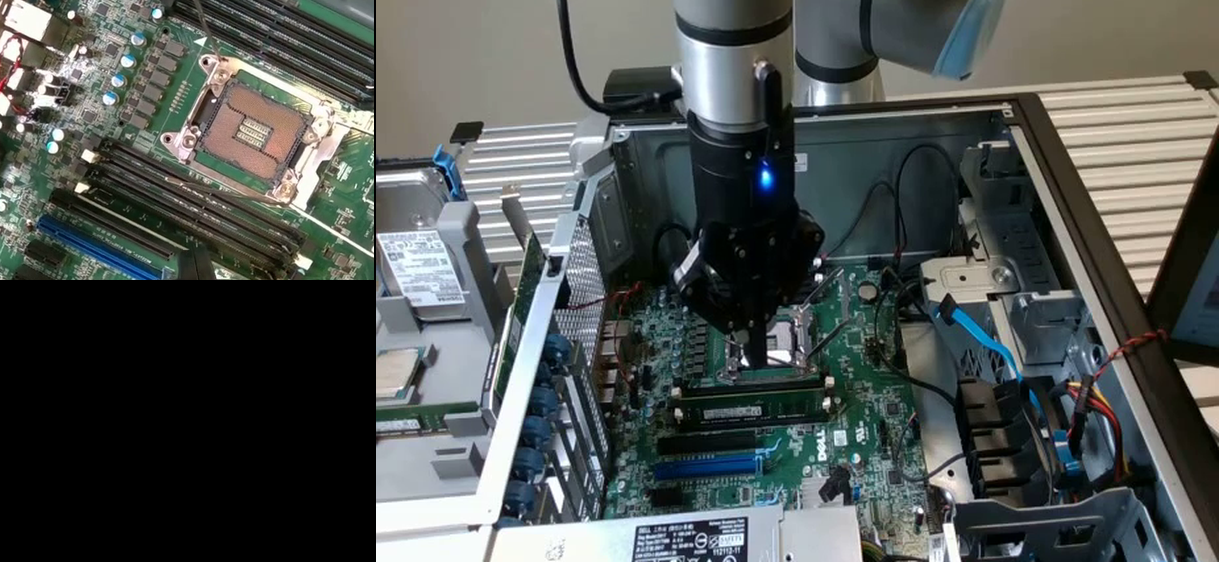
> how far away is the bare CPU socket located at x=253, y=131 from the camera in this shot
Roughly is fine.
roughly 22 centimeters
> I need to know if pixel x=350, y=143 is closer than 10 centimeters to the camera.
nope
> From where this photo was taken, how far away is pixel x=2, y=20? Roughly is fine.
roughly 18 centimeters
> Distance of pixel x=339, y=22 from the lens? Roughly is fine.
roughly 21 centimeters
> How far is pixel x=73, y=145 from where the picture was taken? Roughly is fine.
roughly 22 centimeters
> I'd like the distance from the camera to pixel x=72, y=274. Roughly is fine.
roughly 23 centimeters
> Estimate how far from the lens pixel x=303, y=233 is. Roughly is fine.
roughly 22 centimeters
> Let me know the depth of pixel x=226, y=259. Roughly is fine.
roughly 21 centimeters
